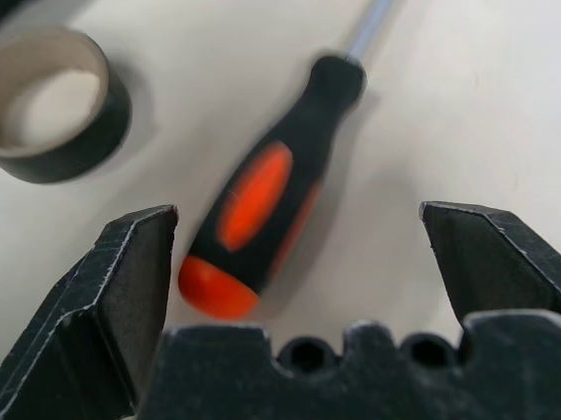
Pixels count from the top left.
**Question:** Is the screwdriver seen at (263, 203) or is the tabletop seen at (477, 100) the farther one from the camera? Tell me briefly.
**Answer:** My answer is the tabletop.

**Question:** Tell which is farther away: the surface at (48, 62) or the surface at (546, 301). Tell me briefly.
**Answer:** The surface at (48, 62) is deeper.

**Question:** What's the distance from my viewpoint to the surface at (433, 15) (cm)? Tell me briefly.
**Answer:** The camera is 15.3 cm from the surface at (433, 15).

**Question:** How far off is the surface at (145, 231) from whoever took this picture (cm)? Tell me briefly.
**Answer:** That's 8.1 cm.

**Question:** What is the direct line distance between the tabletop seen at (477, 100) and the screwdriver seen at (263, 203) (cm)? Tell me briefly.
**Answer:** roughly 9.0 cm

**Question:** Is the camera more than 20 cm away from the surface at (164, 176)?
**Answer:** No

